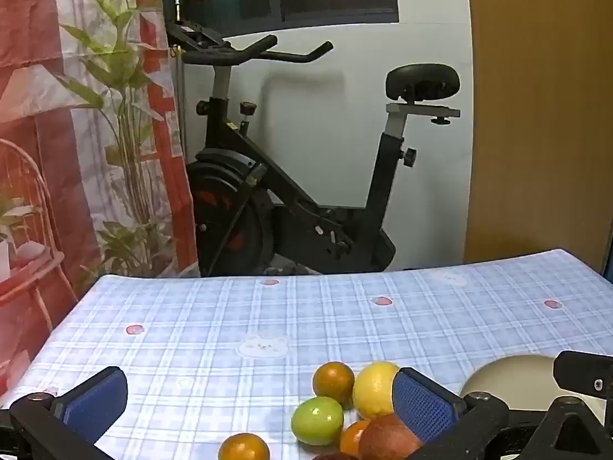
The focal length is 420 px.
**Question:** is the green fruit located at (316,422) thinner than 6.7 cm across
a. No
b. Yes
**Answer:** b. Yes

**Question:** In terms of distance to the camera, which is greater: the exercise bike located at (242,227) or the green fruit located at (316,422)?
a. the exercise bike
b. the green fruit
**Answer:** a. the exercise bike

